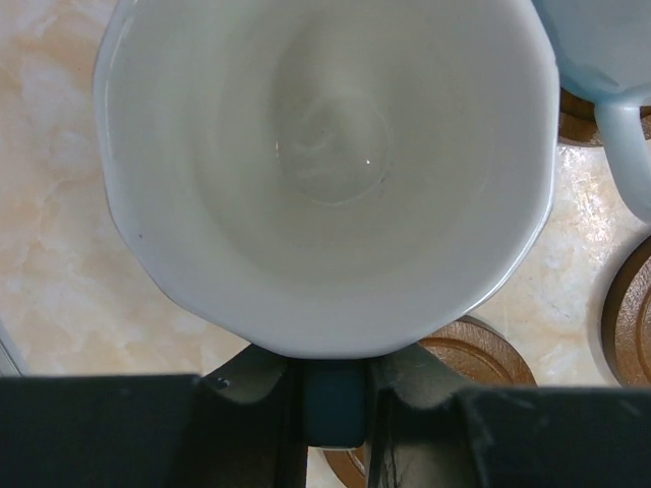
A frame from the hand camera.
[request] Which one's further back, the surface at (318, 122) or the surface at (109, 222)?
[reply] the surface at (109, 222)
[request] Which is farther out, the surface at (248, 449) or the surface at (349, 44)?
[reply] the surface at (349, 44)
[request] Does the surface at (500, 338) fall at a range of less than 50 cm from the camera? Answer yes or no.
[reply] yes
[request] The surface at (500, 338) from the surface at (349, 44), distance in cm? Roughly is fine.
[reply] 16 cm
[request] is the surface at (135, 144) behind the surface at (466, 342) depth-wise
Answer yes or no.
[reply] no
